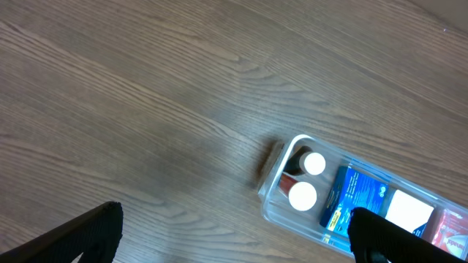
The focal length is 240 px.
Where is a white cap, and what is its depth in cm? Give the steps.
Pixel: (303, 193)
Opposite edges: (288, 196), (316, 196)
Apparent span = 316 - 288 = 28 px
Actual span ≈ 3.4 cm
Depth = focal length · actual span / apparent span = 240 · 3.4 / 28 = 29.1 cm
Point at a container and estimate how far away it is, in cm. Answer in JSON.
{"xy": [397, 196], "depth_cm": 39.7}
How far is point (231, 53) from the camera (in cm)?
41.9
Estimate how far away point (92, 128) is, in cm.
39.0
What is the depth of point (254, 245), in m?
0.42
